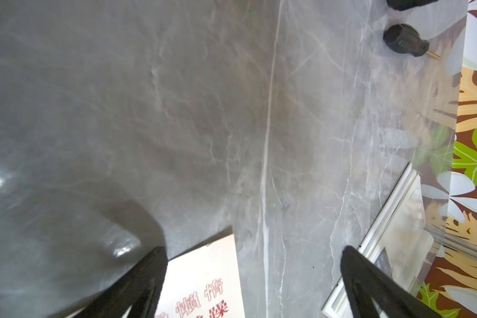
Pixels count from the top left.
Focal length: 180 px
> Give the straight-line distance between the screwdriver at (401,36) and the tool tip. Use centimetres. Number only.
21
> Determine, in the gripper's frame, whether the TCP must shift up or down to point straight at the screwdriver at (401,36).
up
